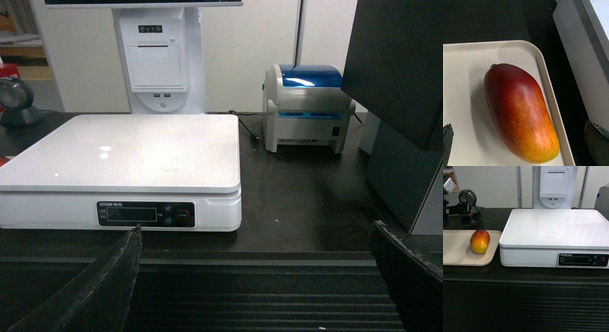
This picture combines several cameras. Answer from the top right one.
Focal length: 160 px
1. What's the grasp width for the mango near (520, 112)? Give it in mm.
About 55 millimetres.
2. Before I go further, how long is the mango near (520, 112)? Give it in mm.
I'd say 109 millimetres.
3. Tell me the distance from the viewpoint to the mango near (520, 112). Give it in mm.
Estimated at 151 millimetres.
